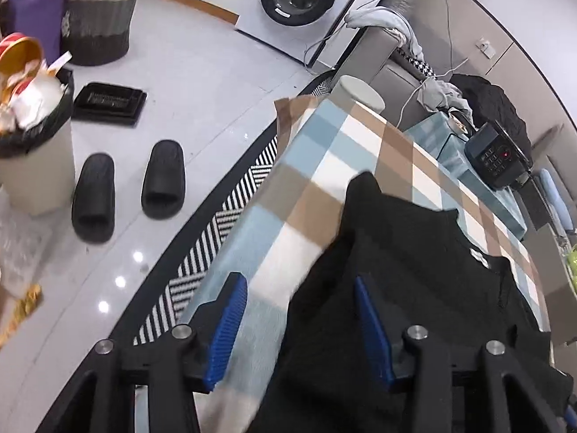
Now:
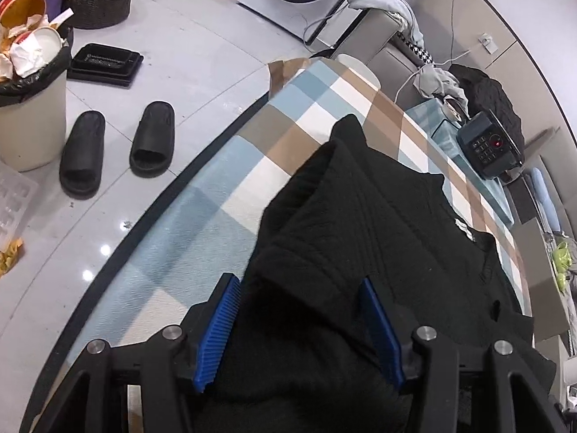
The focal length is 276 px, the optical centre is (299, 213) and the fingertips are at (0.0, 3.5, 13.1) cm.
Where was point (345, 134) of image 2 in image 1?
[363, 197]
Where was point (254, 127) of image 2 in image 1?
[271, 192]
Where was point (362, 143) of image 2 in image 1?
[378, 198]
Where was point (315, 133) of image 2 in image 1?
[331, 187]
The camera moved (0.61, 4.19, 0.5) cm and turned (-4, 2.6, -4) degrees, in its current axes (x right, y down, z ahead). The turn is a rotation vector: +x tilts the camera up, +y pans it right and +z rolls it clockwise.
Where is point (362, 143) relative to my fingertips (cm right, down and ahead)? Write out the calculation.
Same point in image 1: (378, 198)
Lens distortion: too large to triangulate
Depth ≈ 27.7 cm
Right of the camera ≈ 6.5 cm
Down from the camera ≈ -7.4 cm
Offset = (right, down, depth) − fingertips = (6.5, -7.4, 27.7) − (0.0, 3.5, 13.1) = (6.5, -10.9, 14.6) cm
Would the fingertips close on that exact spot? no
